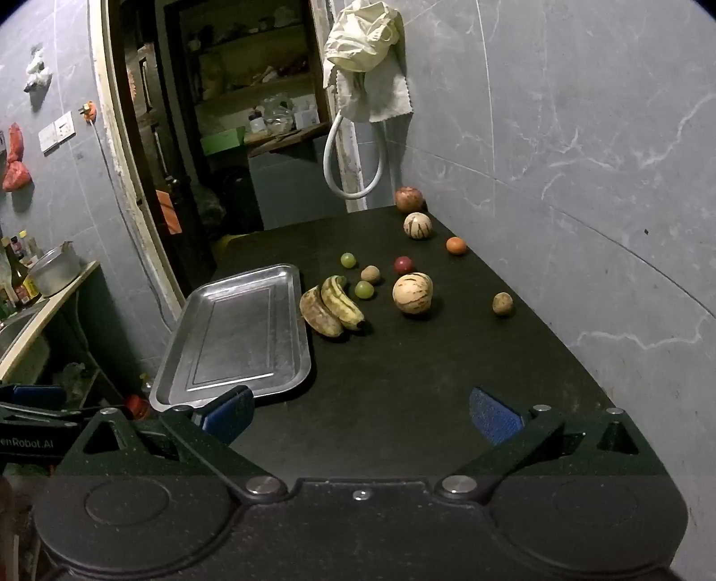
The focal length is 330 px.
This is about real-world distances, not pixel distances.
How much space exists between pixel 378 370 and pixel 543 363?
18.5cm

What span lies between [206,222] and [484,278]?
1729 mm

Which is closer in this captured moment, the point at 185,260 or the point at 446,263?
the point at 446,263

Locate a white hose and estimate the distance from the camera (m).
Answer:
(327, 159), 0.834 m

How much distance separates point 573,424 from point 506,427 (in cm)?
2.4

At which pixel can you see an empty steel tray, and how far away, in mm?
(179,353), 427 mm

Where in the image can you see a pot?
(56, 271)

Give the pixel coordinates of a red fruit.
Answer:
(403,265)

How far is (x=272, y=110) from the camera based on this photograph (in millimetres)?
1909

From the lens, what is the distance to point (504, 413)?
0.320 ft

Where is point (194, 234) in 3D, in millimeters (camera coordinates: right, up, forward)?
(-923, 403, 1647)

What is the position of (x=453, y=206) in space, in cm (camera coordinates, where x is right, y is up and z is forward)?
(17.5, 19.4, 60.0)

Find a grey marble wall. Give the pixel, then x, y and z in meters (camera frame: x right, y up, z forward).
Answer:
[582, 157], at (0.213, 0.146, 0.248)

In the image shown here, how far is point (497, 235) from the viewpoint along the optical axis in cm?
46.7

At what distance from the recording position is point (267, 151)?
1235 mm

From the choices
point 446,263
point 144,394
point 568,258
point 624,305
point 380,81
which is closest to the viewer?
point 624,305

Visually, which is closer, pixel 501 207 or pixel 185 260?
pixel 501 207

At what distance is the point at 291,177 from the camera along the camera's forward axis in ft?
4.330

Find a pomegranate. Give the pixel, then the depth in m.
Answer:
[408,199], 0.717 m

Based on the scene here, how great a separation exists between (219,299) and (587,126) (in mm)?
582

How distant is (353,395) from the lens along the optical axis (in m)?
0.337

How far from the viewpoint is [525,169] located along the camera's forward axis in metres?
0.350

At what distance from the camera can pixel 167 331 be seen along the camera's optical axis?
1.152 meters
